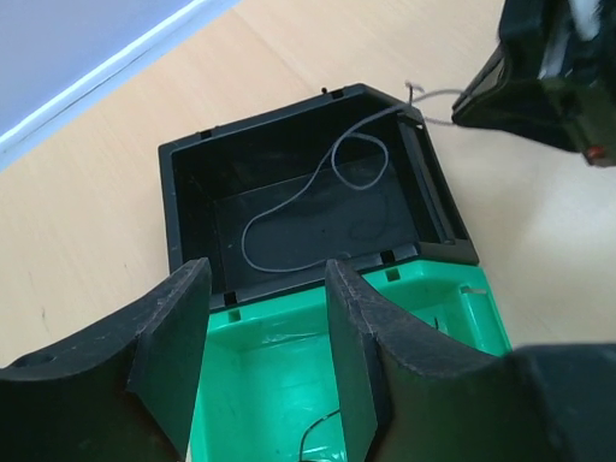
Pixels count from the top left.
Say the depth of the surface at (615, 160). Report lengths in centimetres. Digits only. 22.6
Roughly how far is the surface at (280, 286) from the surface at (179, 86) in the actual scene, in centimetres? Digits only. 25.6
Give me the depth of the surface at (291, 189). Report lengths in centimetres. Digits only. 36.4
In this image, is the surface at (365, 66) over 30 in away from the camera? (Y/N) N
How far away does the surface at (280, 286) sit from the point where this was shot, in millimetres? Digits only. 259
